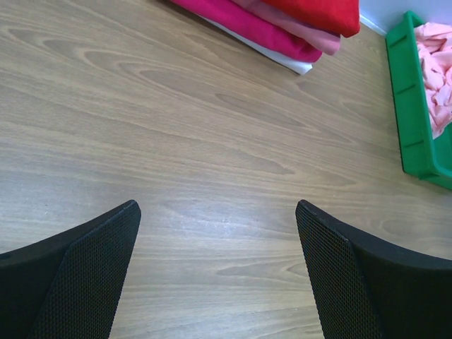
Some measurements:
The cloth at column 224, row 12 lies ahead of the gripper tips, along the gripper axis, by 29.5 cm.
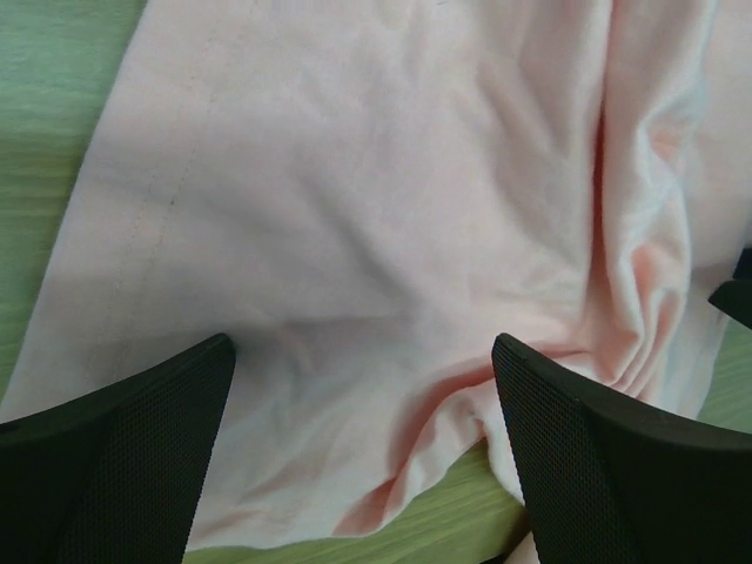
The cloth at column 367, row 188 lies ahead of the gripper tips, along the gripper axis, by 4.8 cm.
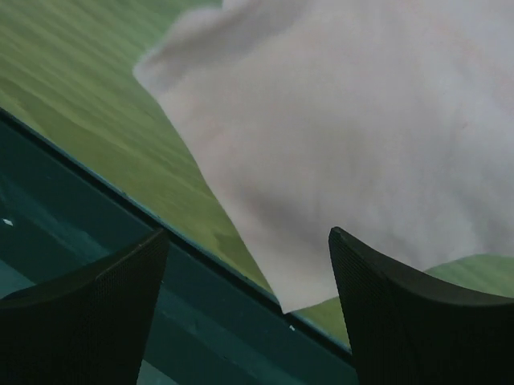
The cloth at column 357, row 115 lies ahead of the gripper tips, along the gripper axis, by 5.8 cm.
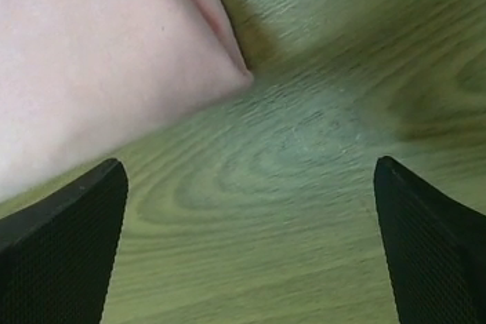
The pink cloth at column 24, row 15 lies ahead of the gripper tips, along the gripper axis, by 4.9 cm.
